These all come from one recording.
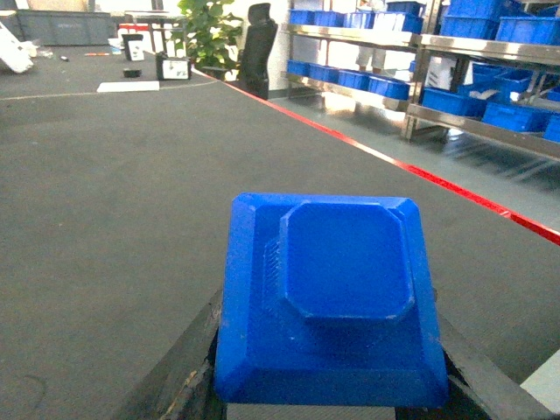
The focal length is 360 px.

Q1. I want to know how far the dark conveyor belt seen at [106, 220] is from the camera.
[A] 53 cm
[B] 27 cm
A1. [A]

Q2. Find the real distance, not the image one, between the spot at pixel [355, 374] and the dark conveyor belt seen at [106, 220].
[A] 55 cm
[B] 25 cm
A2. [A]

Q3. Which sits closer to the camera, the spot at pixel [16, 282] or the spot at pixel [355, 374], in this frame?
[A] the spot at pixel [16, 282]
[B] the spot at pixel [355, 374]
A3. [B]

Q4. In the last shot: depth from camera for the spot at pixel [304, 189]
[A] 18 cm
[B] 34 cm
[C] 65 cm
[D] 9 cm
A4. [C]

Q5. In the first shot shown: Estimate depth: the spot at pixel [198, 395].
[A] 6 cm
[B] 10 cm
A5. [A]

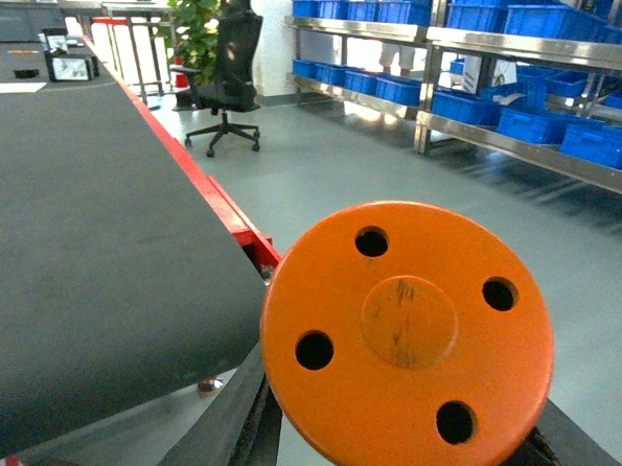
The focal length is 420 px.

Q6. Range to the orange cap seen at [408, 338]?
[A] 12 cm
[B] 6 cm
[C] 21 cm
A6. [B]

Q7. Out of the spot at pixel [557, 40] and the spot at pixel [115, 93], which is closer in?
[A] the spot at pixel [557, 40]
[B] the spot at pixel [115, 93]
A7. [B]

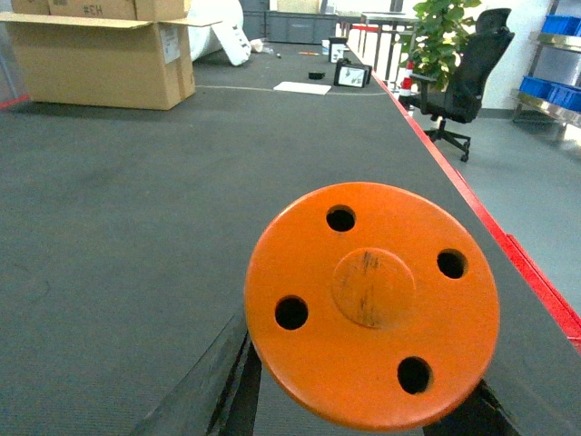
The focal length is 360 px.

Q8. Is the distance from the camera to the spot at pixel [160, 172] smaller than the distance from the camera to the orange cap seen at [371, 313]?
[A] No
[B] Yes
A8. [A]

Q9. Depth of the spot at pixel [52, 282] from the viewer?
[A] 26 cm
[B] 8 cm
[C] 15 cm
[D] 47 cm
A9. [D]

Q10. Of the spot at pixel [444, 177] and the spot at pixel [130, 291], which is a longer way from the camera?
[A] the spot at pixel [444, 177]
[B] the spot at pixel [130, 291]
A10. [A]

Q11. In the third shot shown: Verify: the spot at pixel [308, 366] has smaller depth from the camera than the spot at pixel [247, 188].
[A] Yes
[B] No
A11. [A]

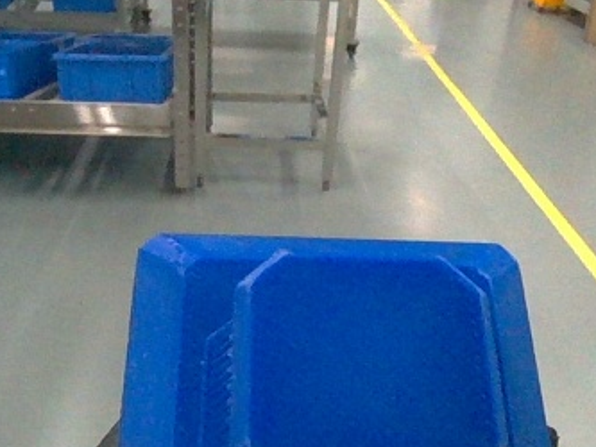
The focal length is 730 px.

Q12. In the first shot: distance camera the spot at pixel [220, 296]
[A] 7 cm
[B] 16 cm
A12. [A]

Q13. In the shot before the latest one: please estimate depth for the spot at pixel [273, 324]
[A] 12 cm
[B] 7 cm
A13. [B]

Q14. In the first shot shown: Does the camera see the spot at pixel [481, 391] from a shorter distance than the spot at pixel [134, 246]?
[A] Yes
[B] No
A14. [A]

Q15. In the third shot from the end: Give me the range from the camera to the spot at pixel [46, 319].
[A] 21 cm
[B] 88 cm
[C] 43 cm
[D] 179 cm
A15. [C]

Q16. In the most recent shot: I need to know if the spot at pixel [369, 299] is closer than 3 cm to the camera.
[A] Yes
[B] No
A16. [B]

